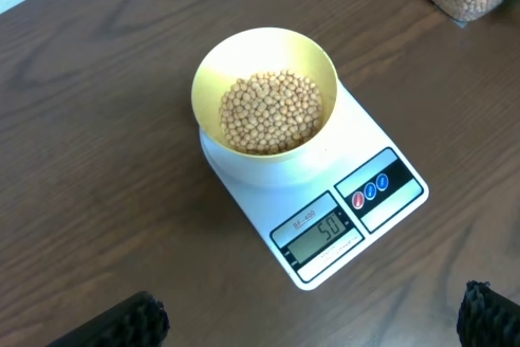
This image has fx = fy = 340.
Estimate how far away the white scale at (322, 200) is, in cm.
32.5
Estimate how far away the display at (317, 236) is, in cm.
29.9
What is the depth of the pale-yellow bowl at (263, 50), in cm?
28.1
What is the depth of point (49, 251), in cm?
32.3
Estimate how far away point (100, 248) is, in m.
0.323
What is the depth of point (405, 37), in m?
0.391
